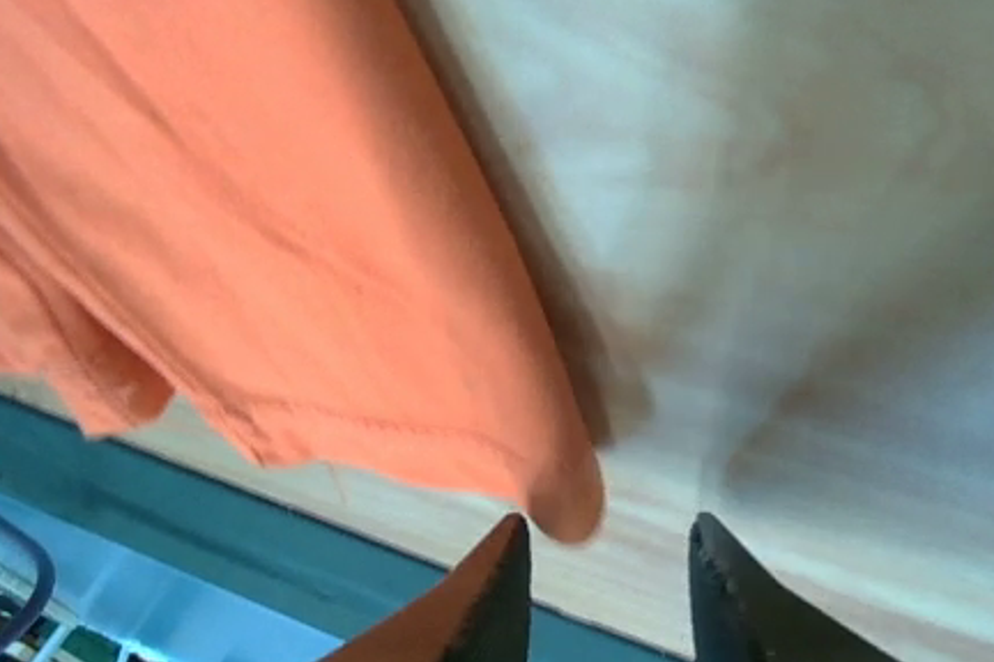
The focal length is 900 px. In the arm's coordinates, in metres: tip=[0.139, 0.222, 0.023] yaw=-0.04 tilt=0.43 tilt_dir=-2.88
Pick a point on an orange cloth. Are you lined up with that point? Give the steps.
Orange cloth: at (185, 171)
Going straight down, the gripper lands at: (639, 474)
Offset right in the image: about -0.072 m
Offset up in the image: about 0.046 m
Image right, in the arm's axes = (cos(yaw), sin(yaw)) = (cos(-0.04), sin(-0.04)) = (0.999, -0.040)
Image up, in the arm's axes = (-sin(yaw), cos(yaw)) = (0.040, 0.999)
Move = offset right * image right + offset up * image up = -0.072 * (0.999, -0.040) + 0.046 * (0.040, 0.999) = (-0.070, 0.049) m
Target = tip + move = (0.139, 0.222) + (-0.070, 0.049) = (0.069, 0.271) m
Length of the move = sqrt((-0.070)^2 + 0.049^2) = 0.085 m
Lined up (within 0.02 m)? 0.085 >= 0.02, so no
